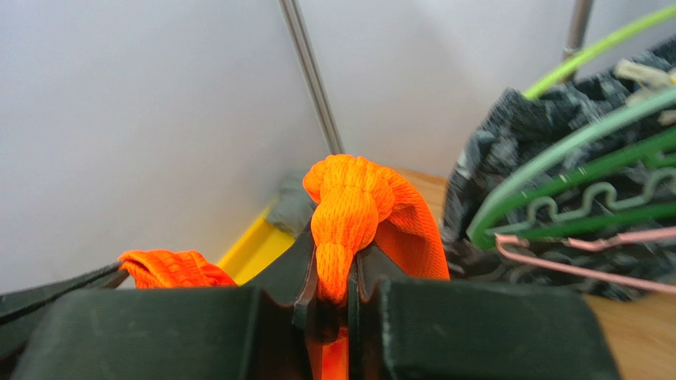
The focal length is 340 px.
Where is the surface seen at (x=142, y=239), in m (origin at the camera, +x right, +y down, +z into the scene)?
(-0.350, 0.093, 0.619)

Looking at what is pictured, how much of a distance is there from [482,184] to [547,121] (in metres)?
0.088

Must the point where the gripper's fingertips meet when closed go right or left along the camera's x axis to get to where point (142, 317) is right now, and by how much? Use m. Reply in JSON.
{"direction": "left", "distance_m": 0.018}

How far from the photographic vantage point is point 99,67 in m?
0.513

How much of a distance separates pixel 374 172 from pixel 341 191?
0.016 m

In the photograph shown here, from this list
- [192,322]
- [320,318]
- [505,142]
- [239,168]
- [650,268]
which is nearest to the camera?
[192,322]

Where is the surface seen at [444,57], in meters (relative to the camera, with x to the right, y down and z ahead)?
(0.219, -0.259, 0.669)

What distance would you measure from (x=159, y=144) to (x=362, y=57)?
46.8 centimetres

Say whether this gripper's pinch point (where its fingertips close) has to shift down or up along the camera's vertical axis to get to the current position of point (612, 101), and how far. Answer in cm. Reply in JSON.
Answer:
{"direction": "up", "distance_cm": 10.5}

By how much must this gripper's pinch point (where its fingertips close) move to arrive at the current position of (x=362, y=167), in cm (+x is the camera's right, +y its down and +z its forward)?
(1.1, -2.5, -2.4)

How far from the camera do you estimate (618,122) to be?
12.21 inches

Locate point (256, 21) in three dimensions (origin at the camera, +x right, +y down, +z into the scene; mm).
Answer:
(-164, -354, 718)

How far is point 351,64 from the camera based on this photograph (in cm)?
80.1

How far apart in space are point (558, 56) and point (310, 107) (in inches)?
22.04

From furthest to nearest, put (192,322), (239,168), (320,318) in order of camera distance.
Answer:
1. (239,168)
2. (320,318)
3. (192,322)

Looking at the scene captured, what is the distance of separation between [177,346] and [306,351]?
0.045 m

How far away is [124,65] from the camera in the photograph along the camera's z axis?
1.771 feet

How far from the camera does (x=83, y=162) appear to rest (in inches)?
20.58

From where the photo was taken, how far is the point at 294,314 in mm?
62

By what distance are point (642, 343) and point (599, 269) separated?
170mm

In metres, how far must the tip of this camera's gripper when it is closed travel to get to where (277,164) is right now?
0.724

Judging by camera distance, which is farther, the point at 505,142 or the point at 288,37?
the point at 288,37

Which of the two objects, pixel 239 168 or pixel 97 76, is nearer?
pixel 97 76

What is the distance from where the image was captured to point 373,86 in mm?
811

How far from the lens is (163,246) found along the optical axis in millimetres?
656

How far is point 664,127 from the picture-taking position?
0.324 meters

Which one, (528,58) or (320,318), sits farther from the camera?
(528,58)
